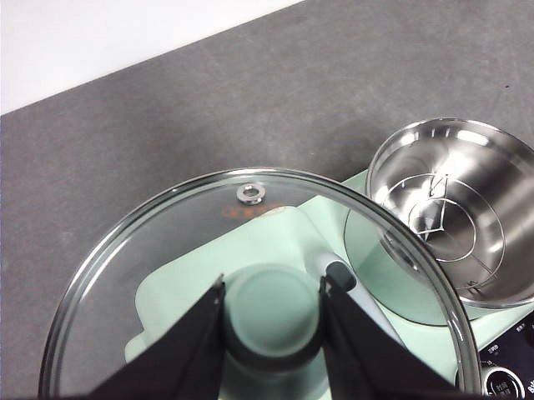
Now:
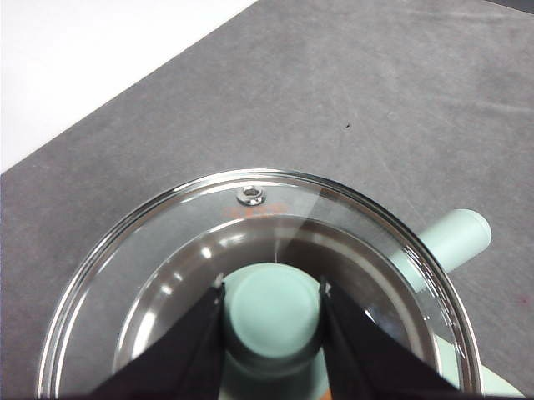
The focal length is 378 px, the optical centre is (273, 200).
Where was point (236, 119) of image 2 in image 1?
[411, 50]
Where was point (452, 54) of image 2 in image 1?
out of view
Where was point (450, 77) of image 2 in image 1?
out of view
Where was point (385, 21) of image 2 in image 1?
out of view
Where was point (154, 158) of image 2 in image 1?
[337, 61]
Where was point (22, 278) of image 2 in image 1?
[228, 120]
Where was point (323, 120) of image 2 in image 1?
[486, 74]
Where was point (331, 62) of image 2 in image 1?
[507, 26]
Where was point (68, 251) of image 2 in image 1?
[263, 112]
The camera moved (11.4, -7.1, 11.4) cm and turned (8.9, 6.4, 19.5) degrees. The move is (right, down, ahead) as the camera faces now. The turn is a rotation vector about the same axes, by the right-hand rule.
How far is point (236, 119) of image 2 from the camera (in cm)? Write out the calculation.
Match in image 1: (411, 50)
Lens distortion: small
Without the rotation = (411, 50) rotated by (-8.9, -6.4, -19.5) degrees = (316, 89)
Shift in x = 316 - 236 = 80 px
Pixels from centre = 316 - 273 = 43 px
Depth = (focal length * move right - pixels from centre * move ahead) / shift = (378 * 11.4 - 43 * 11.4) / 80 = (4309.2 - 490.2) / 80 = 3819 / 80 = 47.7 cm
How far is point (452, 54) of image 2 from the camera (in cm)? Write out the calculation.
Match in image 1: out of view, so can't triangulate
Depth by eye ~ 54.1 cm
